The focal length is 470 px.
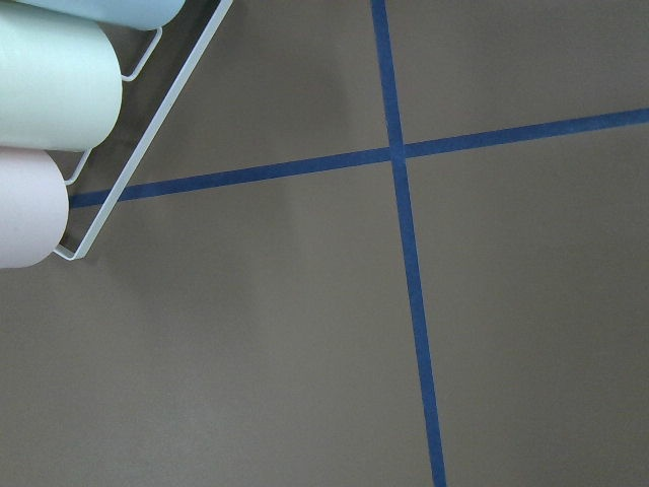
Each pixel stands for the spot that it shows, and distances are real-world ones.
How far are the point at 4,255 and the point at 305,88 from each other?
0.691ft

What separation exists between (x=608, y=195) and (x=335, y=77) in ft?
0.681

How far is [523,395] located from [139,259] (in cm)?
30.0

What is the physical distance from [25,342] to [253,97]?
25.5cm

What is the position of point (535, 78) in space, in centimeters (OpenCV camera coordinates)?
(14.5, -11.5, 32.3)

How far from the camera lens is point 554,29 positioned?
0.319 meters

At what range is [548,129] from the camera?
0.326 metres

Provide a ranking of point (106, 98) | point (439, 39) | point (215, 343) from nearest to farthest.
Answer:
point (106, 98), point (439, 39), point (215, 343)

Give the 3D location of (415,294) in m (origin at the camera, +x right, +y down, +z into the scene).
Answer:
(0.065, 0.035, 0.342)

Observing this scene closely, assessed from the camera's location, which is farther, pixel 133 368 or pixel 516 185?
pixel 133 368

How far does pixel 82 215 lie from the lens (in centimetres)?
34.9

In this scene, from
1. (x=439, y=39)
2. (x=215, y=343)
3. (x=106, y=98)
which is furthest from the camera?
(x=215, y=343)

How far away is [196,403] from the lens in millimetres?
360

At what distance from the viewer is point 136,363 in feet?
1.179

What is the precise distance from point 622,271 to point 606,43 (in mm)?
157

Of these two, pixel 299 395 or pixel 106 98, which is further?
pixel 299 395

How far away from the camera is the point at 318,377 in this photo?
0.352 metres

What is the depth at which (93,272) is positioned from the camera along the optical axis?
13.94 inches

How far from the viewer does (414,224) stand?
0.337 metres

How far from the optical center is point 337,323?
0.347 m

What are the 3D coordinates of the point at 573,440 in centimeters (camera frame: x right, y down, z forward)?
(18.3, 14.3, 34.6)

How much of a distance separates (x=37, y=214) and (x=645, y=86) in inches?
15.23

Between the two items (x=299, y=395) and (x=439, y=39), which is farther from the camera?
(x=299, y=395)
